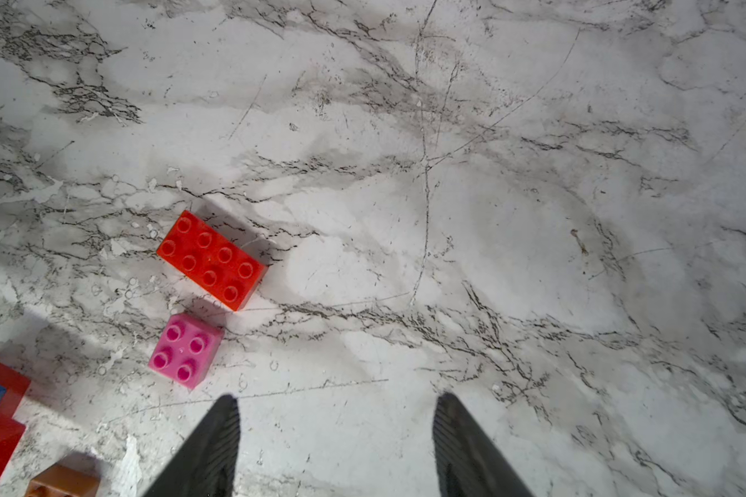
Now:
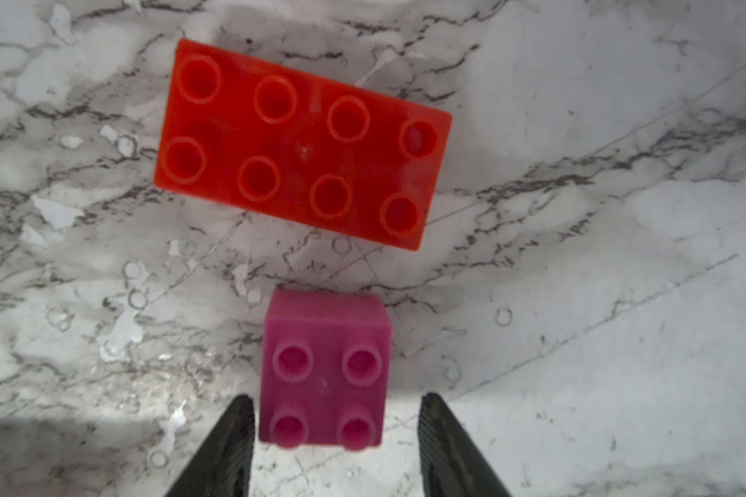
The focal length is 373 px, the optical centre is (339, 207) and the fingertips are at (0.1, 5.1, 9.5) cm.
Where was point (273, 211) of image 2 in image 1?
[190, 277]
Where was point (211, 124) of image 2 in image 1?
[181, 240]
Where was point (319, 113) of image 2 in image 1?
[216, 249]
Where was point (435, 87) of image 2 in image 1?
[275, 255]
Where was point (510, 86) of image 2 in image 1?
[304, 266]
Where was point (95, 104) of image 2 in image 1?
[149, 215]
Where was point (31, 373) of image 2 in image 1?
[73, 308]
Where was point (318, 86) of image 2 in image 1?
[220, 240]
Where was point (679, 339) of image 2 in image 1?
[352, 412]
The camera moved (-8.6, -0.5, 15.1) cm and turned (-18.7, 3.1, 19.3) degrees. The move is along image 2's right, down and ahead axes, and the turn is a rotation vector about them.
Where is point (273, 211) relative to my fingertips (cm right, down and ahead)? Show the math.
In image 1: (190, 277)
Lens distortion: small
Corrected for the turn = (190, 277) rotated by (18.7, -3.1, -19.3) degrees = (182, 205)
Parallax in x = 182 - 273 = -91 px
Pixels from centre = 182 - 339 = -157 px
Depth = (focal length * move right - pixels from centre * move ahead) / parallax = (373 * (-8.6) - (-157) * 15.1) / (-91) = (-3207.8 - (-2370.7)) / (-91) = -837.1 / (-91) = 9.2 cm
Right of the camera = (x - centre x) * depth / focal length = (273 - 339) * 9.2 / 373 = -1.6 cm
Down from the camera = (y - centre y) * depth / focal length = (211 - 207) * 9.2 / 373 = 0.1 cm
Offset = (right, down, depth) - fingertips = (-1.6, 0.1, 9.2) - (0.1, 5.1, 9.5) = (-1.7, -5.0, -0.3) cm
Is that point where the fingertips would close? no
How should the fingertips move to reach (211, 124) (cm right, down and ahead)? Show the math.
In image 1: (181, 240)
Lens distortion: small
Corrected for the turn = (181, 240) rotated by (18.7, -3.1, -19.3) degrees = (156, 174)
Parallax in x = 156 - 211 = -55 px
Pixels from centre = 156 - 339 = -183 px
Depth = (focal length * move right - pixels from centre * move ahead) / parallax = (373 * (-8.6) - (-183) * 15.1) / (-55) = (-3207.8 - (-2763.3)) / (-55) = -444.5 / (-55) = 8.1 cm
Right of the camera = (x - centre x) * depth / focal length = (211 - 339) * 8.1 / 373 = -2.8 cm
Down from the camera = (y - centre y) * depth / focal length = (124 - 207) * 8.1 / 373 = -1.8 cm
Offset = (right, down, depth) - fingertips = (-2.8, -1.8, 8.1) - (0.1, 5.1, 9.5) = (-2.9, -6.9, -1.4) cm
Is that point where the fingertips would close? no
